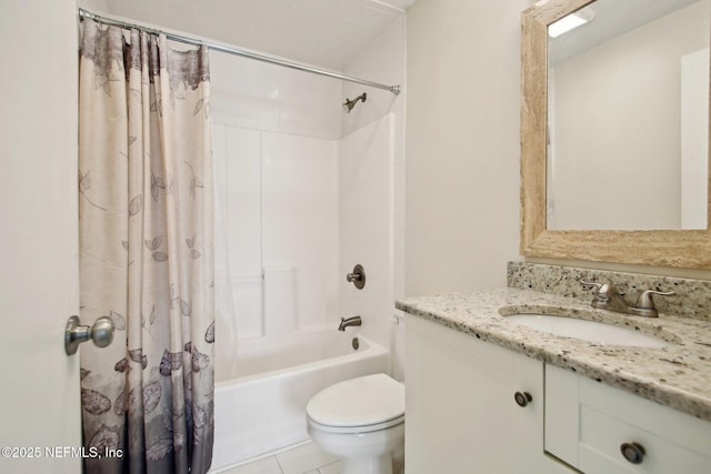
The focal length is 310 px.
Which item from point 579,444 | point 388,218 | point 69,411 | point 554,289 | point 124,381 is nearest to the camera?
point 579,444

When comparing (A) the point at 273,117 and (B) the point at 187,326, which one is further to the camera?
(A) the point at 273,117

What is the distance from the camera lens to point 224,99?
6.64 feet

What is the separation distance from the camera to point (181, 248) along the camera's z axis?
1.28 metres

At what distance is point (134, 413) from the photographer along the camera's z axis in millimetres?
1160

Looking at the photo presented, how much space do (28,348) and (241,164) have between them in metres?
1.80

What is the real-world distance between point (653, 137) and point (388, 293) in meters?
1.31

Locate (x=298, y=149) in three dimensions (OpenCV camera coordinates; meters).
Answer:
(-0.43, -0.65, 2.28)

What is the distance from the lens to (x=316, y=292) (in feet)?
7.77

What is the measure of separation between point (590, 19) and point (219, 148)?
194 cm

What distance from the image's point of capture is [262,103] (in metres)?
2.14

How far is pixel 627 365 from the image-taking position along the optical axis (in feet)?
1.57

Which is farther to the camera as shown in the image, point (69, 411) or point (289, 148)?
point (289, 148)

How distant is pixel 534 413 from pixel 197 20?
2.37 meters

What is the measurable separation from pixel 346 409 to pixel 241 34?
2.19m

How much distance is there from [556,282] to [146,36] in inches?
69.8

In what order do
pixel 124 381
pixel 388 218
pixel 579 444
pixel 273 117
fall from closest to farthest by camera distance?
pixel 579 444, pixel 124 381, pixel 388 218, pixel 273 117

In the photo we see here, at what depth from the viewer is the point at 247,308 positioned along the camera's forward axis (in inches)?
83.8

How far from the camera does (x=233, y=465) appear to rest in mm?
1473

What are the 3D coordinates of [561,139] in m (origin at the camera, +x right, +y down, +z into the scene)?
(0.68, -0.32, 1.01)

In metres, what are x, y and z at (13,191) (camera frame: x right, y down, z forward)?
(-0.45, -0.06, 0.41)

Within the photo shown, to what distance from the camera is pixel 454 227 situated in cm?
140

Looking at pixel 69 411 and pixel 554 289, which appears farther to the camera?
pixel 554 289
